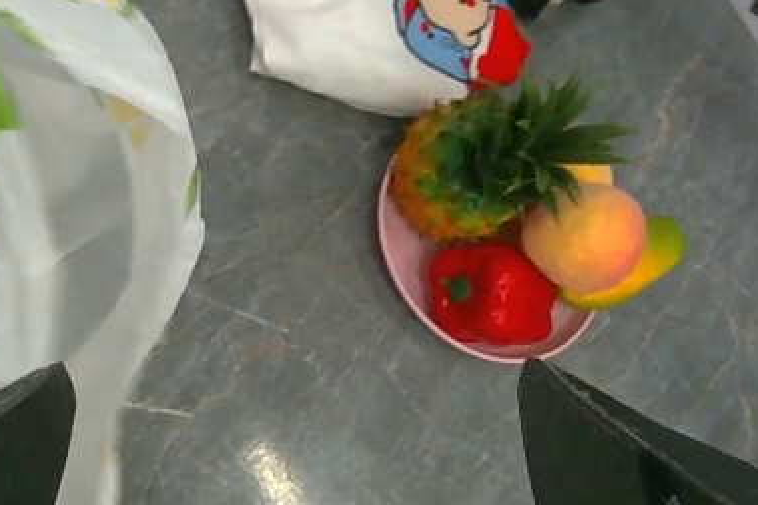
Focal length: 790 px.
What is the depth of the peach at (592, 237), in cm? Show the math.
Actual size ≈ 7.5 cm
Opposite edges: (536, 265), (643, 212)
Apparent size = √((643 − 536)² + (265 − 212)²) = 119 px
Depth = focal length × actual size ÷ apparent size = 790 × 7.5 ÷ 119 = 49.8 cm
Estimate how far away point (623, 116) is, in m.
0.71
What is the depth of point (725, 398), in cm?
66.6
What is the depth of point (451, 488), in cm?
55.7
